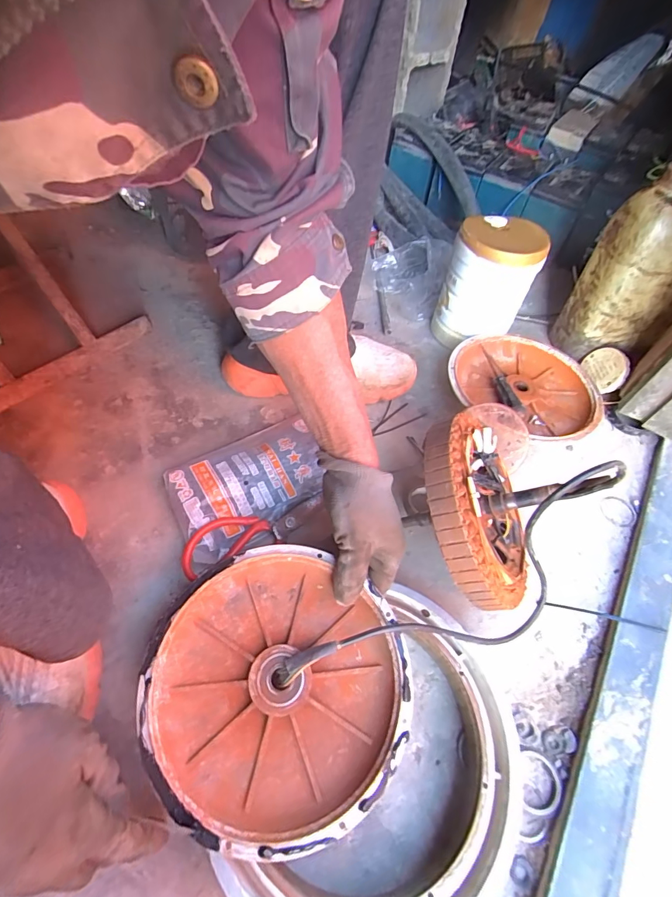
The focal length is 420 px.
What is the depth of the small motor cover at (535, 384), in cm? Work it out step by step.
Edges: (453, 350), (600, 421)
Actual span ≈ 24.4 cm
Span in pixels = √((600 − 453)² + (421 − 350)²) = 163 px
Depth = focal length × actual span ÷ span in pixels = 420 × 24.4 ÷ 163 = 62.9 cm
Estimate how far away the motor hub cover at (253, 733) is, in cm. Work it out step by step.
Edges: (274, 545), (274, 862)
Actual span ≈ 26.4 cm
Span in pixels = 862 − 545 = 317 px
Depth = focal length × actual span ÷ span in pixels = 420 × 26.4 ÷ 317 = 35.0 cm
